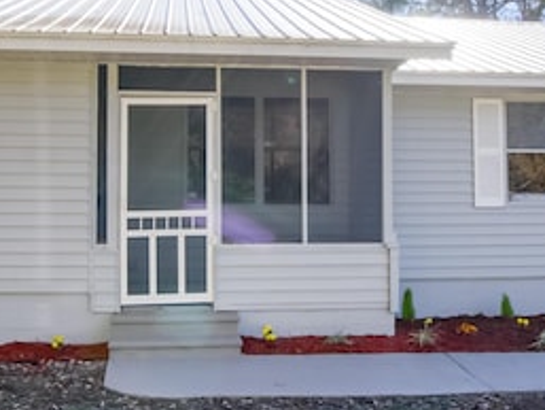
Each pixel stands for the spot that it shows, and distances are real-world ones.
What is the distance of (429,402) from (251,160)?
389cm

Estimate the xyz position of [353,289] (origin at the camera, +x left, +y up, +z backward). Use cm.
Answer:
(-81, -83, -706)

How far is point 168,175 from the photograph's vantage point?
7.32 m

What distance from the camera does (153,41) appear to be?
6.00 metres

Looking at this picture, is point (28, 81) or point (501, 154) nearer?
point (28, 81)

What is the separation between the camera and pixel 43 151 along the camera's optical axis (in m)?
6.68

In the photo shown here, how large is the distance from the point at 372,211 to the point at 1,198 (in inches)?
148

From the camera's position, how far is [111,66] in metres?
6.74

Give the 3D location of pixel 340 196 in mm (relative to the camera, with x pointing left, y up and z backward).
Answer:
(-835, 124, -8525)

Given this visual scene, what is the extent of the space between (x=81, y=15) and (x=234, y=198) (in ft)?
8.79

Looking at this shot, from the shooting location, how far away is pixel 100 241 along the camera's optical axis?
6.79 m

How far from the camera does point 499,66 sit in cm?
786

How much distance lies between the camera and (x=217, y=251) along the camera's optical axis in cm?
688

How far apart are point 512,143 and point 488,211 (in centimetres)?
86

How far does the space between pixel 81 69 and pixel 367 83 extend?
10.1ft

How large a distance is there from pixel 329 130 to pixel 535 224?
8.70ft

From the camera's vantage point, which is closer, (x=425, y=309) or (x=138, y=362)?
(x=138, y=362)

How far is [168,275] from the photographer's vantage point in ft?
23.1

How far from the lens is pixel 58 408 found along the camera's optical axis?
5.18m

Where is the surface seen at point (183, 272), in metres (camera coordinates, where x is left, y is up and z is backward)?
(0.89, -0.66, -7.05)

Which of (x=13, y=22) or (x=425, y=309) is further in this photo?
(x=425, y=309)
